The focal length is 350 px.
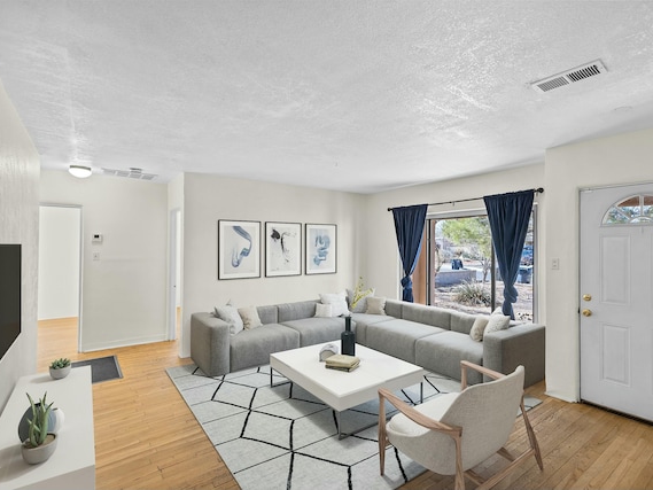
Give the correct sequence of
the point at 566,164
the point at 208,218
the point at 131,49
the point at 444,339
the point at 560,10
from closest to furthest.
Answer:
the point at 560,10 → the point at 131,49 → the point at 566,164 → the point at 444,339 → the point at 208,218

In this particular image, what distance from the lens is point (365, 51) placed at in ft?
5.89

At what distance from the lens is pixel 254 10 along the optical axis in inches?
59.6

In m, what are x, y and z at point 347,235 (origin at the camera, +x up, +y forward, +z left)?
(0.17, 6.51, -0.39)

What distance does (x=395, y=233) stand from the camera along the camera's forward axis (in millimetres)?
6118

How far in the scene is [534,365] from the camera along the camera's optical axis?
3777mm

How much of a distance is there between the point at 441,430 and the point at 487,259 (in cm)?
353

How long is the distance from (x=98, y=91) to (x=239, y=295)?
3.40 meters

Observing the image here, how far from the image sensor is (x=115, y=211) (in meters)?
5.31

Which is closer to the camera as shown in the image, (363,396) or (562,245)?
(363,396)

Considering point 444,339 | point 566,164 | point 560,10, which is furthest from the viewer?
point 444,339

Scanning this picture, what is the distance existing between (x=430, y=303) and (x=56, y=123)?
17.2 ft

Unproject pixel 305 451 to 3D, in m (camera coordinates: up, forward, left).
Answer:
(-1.52, 2.58, 0.15)

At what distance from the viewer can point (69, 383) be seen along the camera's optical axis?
2561 mm

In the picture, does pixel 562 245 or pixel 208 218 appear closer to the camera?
pixel 562 245

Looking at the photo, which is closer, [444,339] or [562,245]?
[562,245]

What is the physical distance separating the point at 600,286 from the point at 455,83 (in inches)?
96.7

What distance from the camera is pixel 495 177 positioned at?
457cm

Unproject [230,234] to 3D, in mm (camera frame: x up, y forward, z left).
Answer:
(149, 5185, 1395)

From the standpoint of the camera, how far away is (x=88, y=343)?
5.12m

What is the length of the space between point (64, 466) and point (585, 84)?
3423 mm

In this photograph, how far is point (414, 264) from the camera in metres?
5.72

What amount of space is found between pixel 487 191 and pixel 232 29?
400 cm
